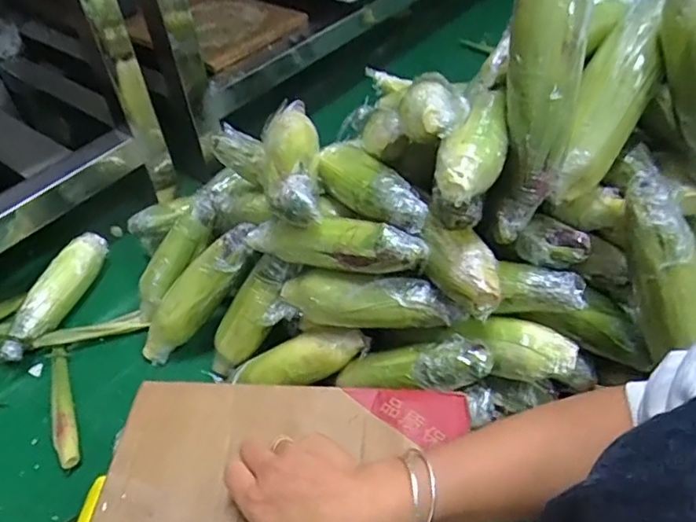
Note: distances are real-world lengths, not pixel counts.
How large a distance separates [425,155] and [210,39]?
0.701 meters

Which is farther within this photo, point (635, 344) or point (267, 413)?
point (635, 344)

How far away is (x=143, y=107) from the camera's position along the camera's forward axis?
2.954 ft

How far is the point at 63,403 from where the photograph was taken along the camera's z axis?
71.7 centimetres

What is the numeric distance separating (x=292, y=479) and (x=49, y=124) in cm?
107.1

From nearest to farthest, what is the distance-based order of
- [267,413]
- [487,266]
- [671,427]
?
[671,427] < [267,413] < [487,266]

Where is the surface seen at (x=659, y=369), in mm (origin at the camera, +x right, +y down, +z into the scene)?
(205, 71, 359)

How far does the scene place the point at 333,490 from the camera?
358 mm

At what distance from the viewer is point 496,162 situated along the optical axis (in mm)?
498

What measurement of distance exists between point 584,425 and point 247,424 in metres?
0.269

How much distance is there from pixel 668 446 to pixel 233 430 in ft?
1.155

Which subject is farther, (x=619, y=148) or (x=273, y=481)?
(x=619, y=148)

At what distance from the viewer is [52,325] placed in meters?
0.785

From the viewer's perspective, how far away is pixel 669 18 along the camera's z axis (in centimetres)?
46.7

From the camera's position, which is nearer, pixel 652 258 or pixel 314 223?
pixel 652 258

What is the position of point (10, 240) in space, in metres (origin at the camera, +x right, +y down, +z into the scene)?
(-0.565, -0.035, 0.915)

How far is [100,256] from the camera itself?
34.88 inches

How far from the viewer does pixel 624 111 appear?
503mm

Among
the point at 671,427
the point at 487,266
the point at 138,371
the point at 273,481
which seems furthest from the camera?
the point at 138,371

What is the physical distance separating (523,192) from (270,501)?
0.347 m

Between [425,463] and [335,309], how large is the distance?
25.6cm

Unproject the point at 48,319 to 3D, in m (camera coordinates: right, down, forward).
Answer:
(-0.430, 0.084, 0.784)

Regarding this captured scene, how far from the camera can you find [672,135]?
544 mm
